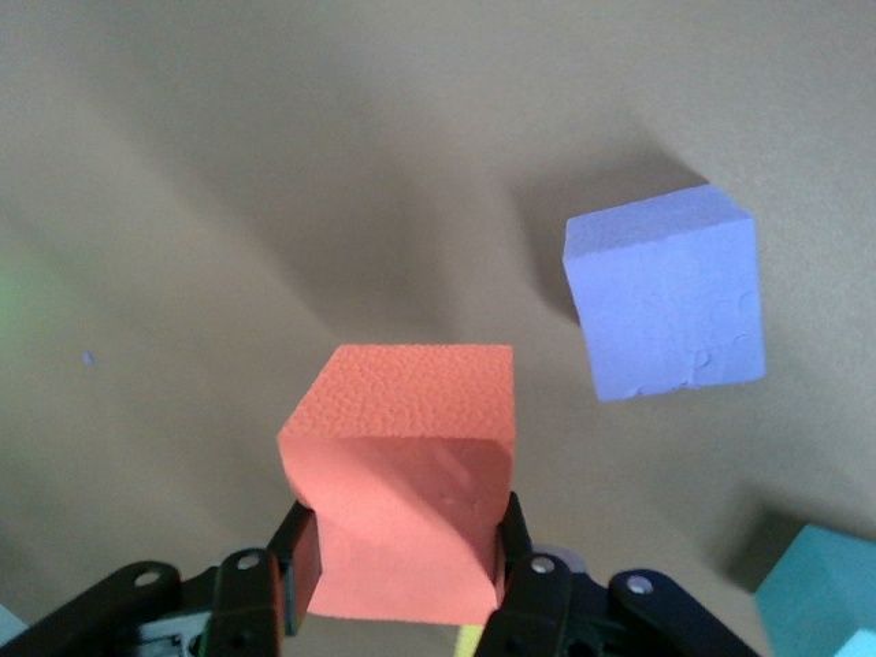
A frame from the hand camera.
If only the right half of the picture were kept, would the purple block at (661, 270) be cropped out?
no

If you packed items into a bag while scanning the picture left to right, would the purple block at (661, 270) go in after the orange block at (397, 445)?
yes

